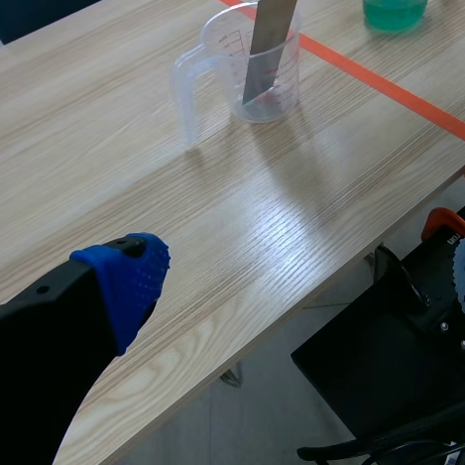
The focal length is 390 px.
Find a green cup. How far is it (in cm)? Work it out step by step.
Position in the image: (391, 9)
Endpoints: (364, 10), (423, 10)
Size in the image = 423 - 364 = 59 px
Actual size ≈ 6.9 cm
Distance = focal length * actual size / size in the image = 390 * 6.9 / 59 = 45.6 cm
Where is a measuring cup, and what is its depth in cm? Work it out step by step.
Position in the image: (228, 28)
Endpoints: (222, 11), (255, 122)
Size in the image = sqrt((255 - 222)^2 + (122 - 11)^2) = 116 px
Actual size ≈ 10.8 cm
Distance = focal length * actual size / size in the image = 390 * 10.8 / 116 = 36.3 cm
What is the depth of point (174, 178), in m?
0.377
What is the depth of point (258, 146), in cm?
38.7
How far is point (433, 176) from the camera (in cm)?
34.1
